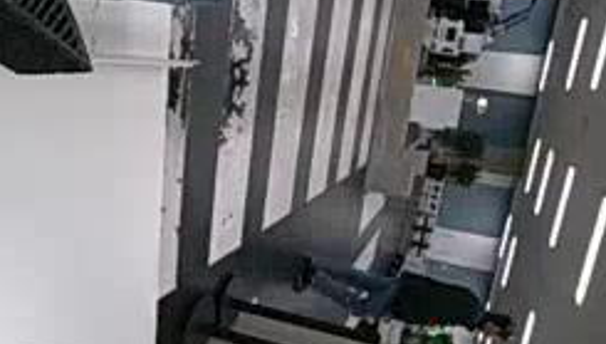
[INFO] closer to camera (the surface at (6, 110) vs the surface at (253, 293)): the surface at (6, 110)
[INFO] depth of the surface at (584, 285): 598.3 cm
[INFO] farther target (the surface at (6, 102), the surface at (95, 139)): the surface at (95, 139)
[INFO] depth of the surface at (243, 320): 320.1 cm
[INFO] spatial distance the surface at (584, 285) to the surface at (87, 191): 650.6 cm
